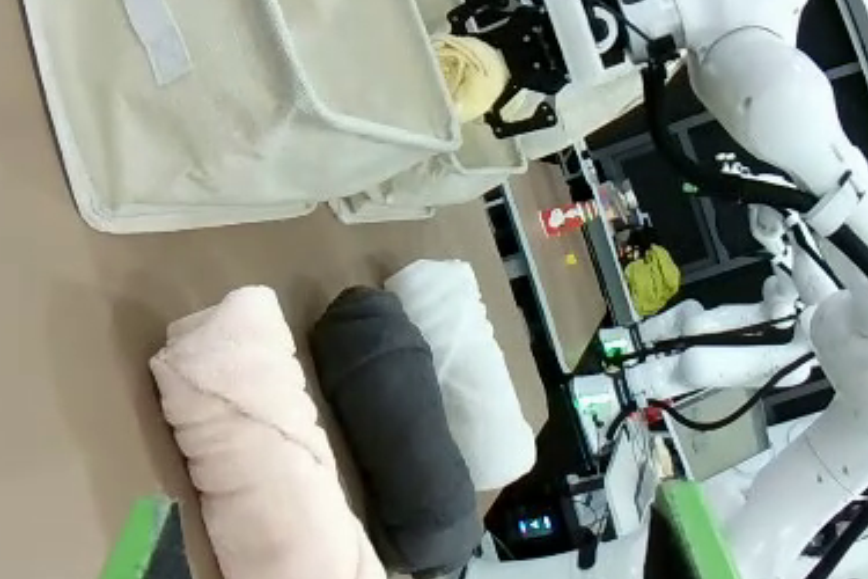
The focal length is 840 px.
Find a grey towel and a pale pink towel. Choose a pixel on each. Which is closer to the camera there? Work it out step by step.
Grey towel: at (373, 357), depth: about 55.2 cm
Pale pink towel: at (306, 577), depth: about 37.9 cm
Depths: 37.9 < 55.2
Closer: pale pink towel
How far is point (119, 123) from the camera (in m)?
0.389
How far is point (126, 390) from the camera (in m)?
0.388
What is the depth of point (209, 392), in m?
0.376
